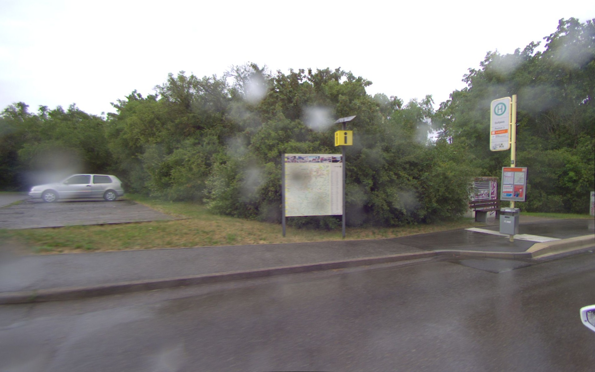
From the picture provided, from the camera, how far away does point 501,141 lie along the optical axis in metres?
8.14

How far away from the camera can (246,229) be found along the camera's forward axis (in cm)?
756

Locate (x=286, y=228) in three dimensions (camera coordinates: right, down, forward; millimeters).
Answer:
(-358, 1059, 8351)

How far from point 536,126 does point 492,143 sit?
22356 millimetres

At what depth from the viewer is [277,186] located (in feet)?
28.7

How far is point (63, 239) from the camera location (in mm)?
5591

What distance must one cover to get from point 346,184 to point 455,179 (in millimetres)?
3834

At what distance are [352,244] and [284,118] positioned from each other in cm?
442

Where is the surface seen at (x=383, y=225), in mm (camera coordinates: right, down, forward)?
(2656, 1126, 9639)

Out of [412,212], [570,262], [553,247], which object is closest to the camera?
[570,262]

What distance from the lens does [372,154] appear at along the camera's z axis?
9283mm

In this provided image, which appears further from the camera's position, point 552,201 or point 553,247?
point 552,201

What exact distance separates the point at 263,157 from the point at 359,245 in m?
4.24

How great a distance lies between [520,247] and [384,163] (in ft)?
12.7

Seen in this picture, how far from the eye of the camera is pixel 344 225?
30.3 feet

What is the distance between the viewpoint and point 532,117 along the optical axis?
2800 centimetres

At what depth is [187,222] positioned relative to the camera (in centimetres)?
740

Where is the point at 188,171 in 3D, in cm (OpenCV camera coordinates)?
(-457, -67, 1249)

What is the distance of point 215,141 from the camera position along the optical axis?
13632mm

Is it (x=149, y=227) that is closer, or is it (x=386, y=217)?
(x=149, y=227)

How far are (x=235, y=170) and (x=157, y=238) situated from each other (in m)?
4.07

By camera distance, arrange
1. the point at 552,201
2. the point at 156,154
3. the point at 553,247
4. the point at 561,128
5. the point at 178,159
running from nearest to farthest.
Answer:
the point at 553,247 → the point at 178,159 → the point at 156,154 → the point at 552,201 → the point at 561,128

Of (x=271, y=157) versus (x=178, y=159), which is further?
(x=178, y=159)
